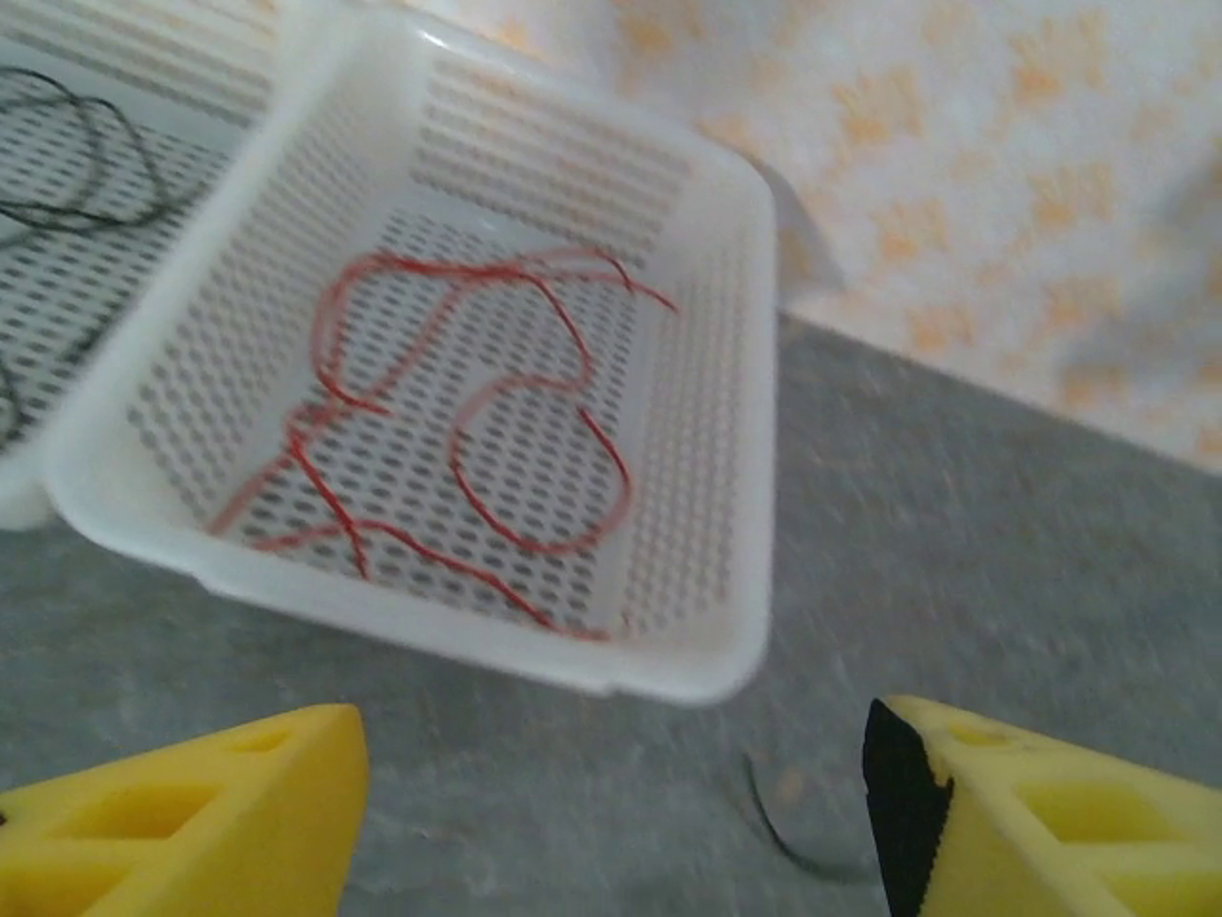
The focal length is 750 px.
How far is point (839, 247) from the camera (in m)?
0.524
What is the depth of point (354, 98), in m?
0.406
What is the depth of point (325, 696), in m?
0.330
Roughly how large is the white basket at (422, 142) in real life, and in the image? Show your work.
Real size ≈ 26.6 cm
Opposite edges: (179, 245), (772, 494)
Size in pixels = sqrt((772 - 179)^2 + (494 - 245)^2) = 643 px
